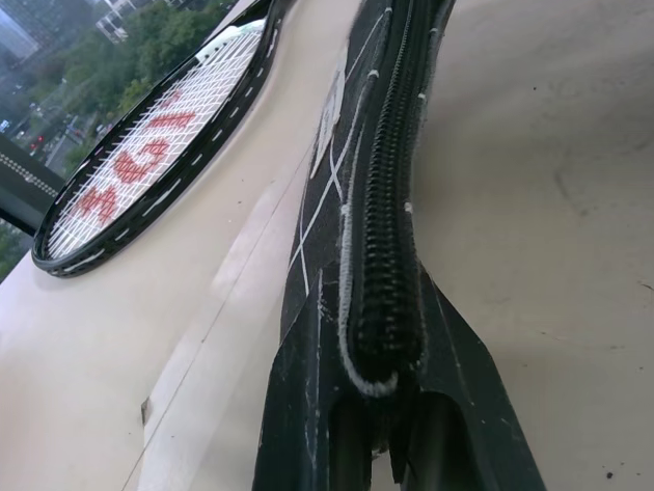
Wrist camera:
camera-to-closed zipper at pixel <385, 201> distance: 6.9 centimetres
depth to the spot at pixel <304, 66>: 34.9 centimetres
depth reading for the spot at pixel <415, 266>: 6.5 centimetres
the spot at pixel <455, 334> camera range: 6.9 centimetres
